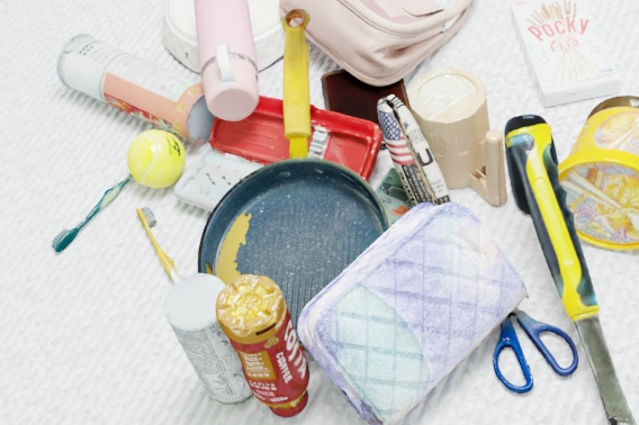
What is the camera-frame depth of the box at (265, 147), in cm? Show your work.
Opposite edges: (174, 186), (380, 145)
Real size across the line of sight ~ 23.0 cm
Size in the image = sqrt((380 - 174)**2 + (186 - 145)**2) = 210 px
Focal length ~ 1030 px
Depth = focal length * real size / size in the image = 1030 * 23.0 / 210 = 112.8 cm
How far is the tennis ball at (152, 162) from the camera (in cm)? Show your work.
Opposite edges: (157, 129), (157, 189)
Real size across the line of sight ~ 6.8 cm
Size in the image = 189 - 129 = 60 px
Depth = focal length * real size / size in the image = 1030 * 6.8 / 60 = 116.7 cm
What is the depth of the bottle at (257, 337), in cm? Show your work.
Opposite edges: (236, 277), (299, 413)
Real size across the line of sight ~ 13.1 cm
Size in the image = sqrt((299 - 236)**2 + (413 - 277)**2) = 150 px
Depth = focal length * real size / size in the image = 1030 * 13.1 / 150 = 90.0 cm
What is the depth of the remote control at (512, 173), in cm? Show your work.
Opposite edges: (519, 115), (529, 214)
Real size across the line of sight ~ 10.4 cm
Size in the image = sqrt((529 - 519)**2 + (214 - 115)**2) = 100 px
Depth = focal length * real size / size in the image = 1030 * 10.4 / 100 = 107.1 cm
